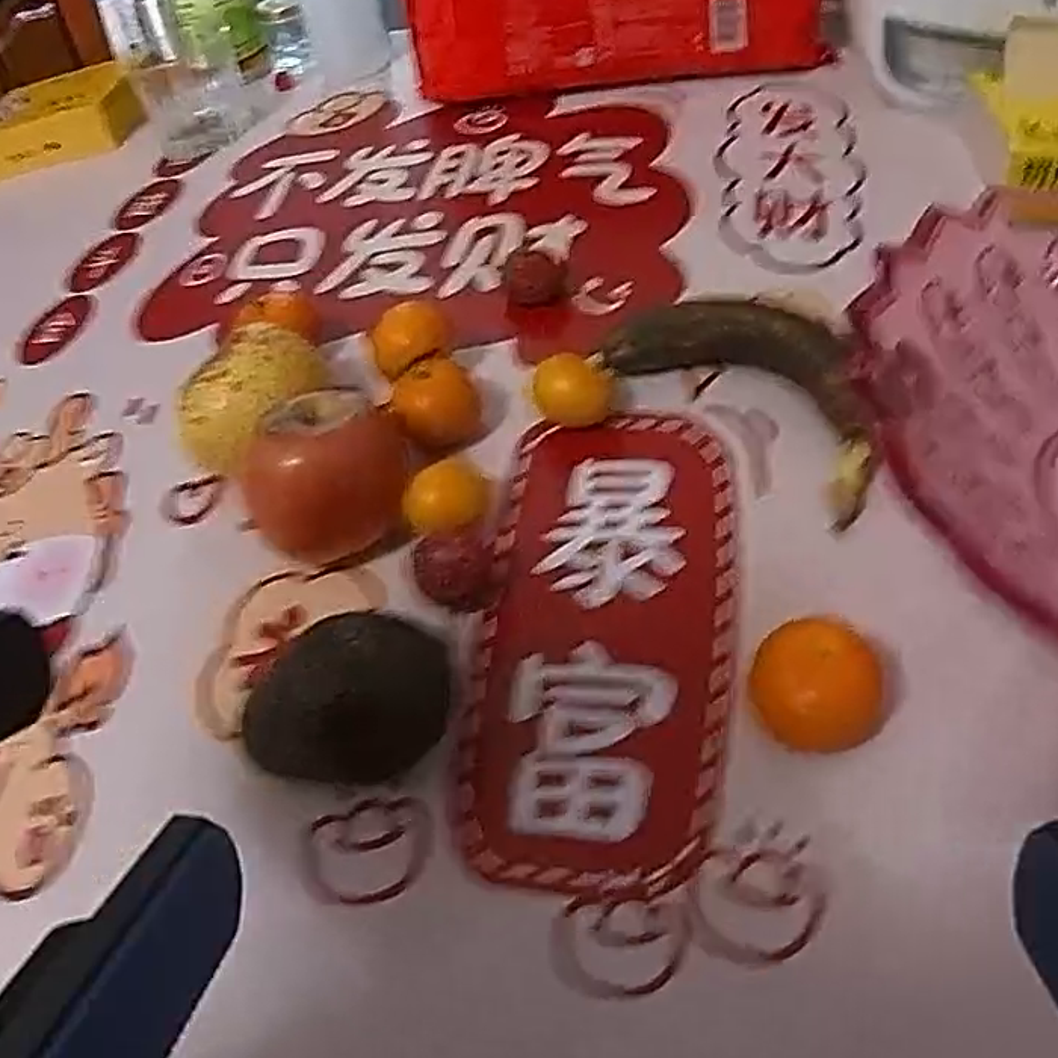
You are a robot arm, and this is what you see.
Suppose the image is rotated so its left edge becomes the top edge. Would the red apple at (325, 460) be above or below the orange at (813, 671)? Return JSON.
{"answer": "above"}
Suppose someone exchanges the positions of the red apple and the orange at (813, 671); where would the orange at (813, 671) sit relative to the red apple in the photo, right or left? Return JSON.
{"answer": "left"}
If the dark avocado is the target, which direction of camera turn would worsen the aim, right or left? Return JSON.
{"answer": "right"}
Should a person facing the camera turn left to look at the dark avocado? Return JSON.
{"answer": "no"}
A graduated filter darkens the photo progressively toward its bottom edge. Which of the red apple or the orange at (813, 671) gets darkened more? Return JSON.
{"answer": "the orange"}
